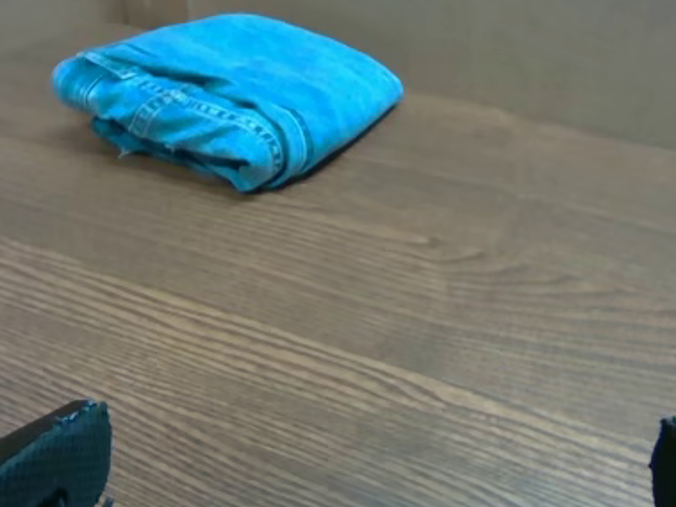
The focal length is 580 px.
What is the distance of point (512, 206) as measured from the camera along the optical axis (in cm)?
44.8

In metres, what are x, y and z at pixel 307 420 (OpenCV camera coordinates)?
(-0.014, 0.081, 0.286)

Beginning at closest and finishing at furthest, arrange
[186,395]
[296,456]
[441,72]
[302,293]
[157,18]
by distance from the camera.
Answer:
[296,456] → [186,395] → [302,293] → [441,72] → [157,18]

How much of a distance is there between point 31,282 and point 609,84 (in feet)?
1.683

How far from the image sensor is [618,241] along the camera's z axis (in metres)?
0.419

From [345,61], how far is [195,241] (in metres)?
0.243

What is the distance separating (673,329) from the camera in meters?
0.347

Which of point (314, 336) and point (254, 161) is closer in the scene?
point (314, 336)

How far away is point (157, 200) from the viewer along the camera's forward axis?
16.78 inches

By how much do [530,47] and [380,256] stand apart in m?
0.303

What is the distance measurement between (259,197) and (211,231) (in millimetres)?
52

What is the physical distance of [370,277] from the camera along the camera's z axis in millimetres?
371

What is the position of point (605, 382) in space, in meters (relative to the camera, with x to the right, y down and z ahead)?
(0.148, 0.072, 0.312)

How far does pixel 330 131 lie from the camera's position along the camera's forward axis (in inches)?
17.89

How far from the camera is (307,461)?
269 millimetres

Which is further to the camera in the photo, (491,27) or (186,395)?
(491,27)

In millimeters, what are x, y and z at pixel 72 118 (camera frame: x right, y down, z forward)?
(-229, -117, 516)

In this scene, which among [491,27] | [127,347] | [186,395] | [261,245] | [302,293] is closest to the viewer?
[186,395]

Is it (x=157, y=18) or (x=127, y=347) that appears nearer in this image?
(x=127, y=347)

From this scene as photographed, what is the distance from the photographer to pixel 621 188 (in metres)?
0.482

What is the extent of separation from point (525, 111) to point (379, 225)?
0.267m

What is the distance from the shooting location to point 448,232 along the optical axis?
41.5 cm

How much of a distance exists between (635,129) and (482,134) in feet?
0.527
